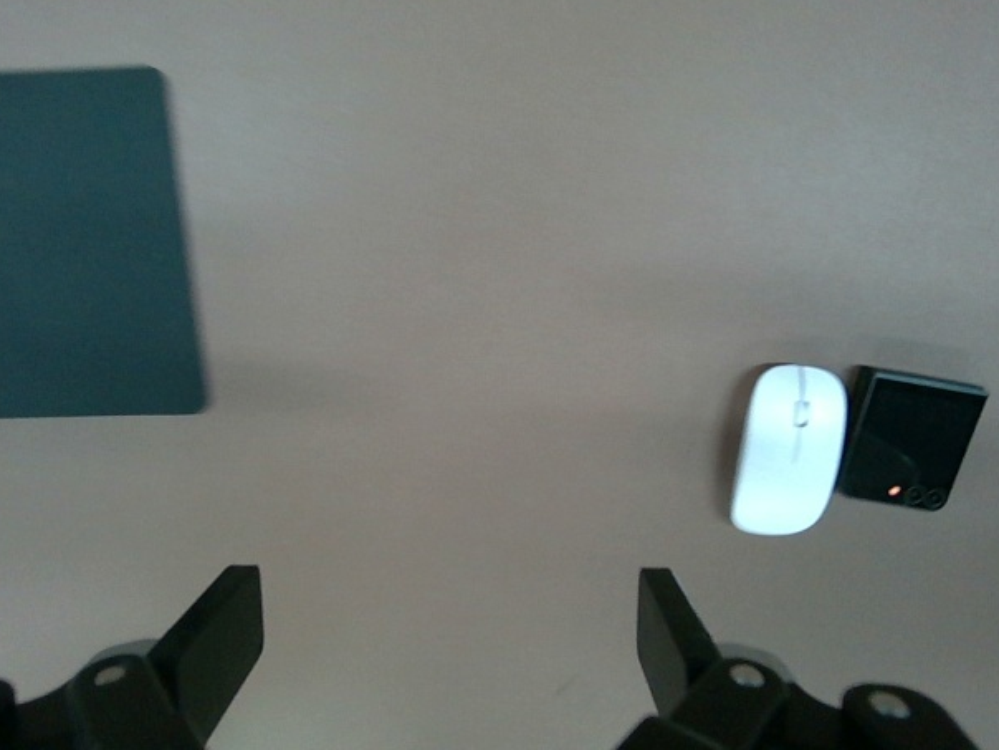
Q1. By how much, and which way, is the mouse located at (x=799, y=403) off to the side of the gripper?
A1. Right: 19.4 cm

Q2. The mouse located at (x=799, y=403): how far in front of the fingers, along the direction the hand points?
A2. 21.7 cm

